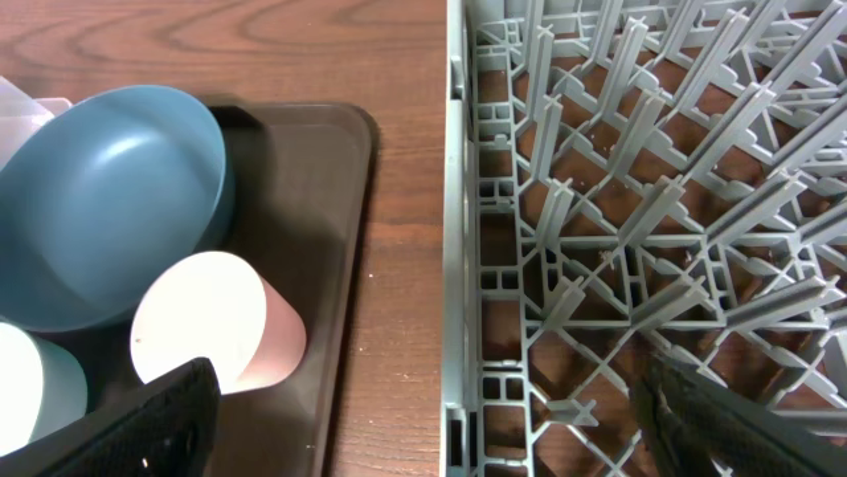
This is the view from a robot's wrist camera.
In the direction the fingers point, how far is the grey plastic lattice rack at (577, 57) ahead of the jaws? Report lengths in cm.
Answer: 30.7 cm
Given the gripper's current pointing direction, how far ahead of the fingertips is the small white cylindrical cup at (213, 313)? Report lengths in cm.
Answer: 11.4 cm
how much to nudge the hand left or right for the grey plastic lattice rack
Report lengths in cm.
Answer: 12.7 cm to the right
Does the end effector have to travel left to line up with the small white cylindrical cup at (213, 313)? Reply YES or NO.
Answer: YES
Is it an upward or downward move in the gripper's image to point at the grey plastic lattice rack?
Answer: Up
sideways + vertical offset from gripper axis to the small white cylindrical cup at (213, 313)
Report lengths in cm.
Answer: 10.8 cm to the left, then 5.8 cm down
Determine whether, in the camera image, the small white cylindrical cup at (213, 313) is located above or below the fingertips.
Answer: Above
